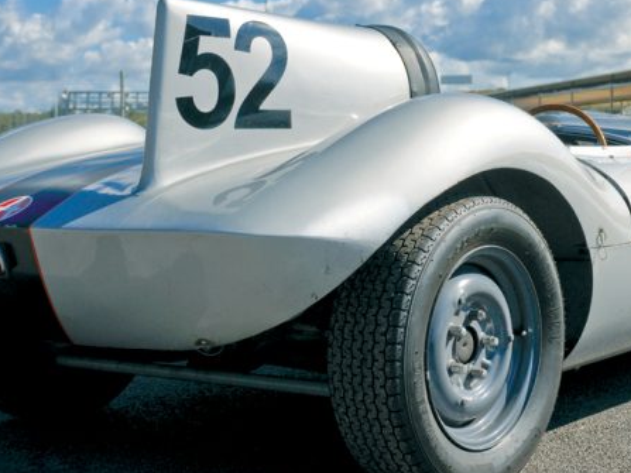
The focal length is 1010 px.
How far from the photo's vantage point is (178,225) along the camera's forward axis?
2.55m

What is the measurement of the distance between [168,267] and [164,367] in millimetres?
551

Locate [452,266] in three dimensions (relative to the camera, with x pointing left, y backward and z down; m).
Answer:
(-0.37, -2.69, 0.08)

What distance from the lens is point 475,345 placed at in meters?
2.90

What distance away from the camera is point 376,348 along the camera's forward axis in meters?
2.54

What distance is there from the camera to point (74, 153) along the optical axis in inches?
151

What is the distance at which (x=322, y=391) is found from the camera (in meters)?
2.74

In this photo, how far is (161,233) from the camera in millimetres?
2552

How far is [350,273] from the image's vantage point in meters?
2.48

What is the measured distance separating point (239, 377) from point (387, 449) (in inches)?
20.5

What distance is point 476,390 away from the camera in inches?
114

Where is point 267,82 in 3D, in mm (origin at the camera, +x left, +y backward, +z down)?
(142, -2987, -456)

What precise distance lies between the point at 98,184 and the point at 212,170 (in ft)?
1.23

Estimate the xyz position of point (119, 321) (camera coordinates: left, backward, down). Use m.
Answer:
(0.52, -2.76, 0.23)

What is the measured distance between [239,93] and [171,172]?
0.31 meters

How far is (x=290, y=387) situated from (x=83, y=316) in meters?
0.60

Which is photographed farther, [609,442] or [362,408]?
[609,442]

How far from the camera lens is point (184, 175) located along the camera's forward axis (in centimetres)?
286

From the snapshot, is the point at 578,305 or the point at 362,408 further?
the point at 578,305

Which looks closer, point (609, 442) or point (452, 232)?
point (452, 232)

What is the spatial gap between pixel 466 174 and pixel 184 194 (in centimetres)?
77
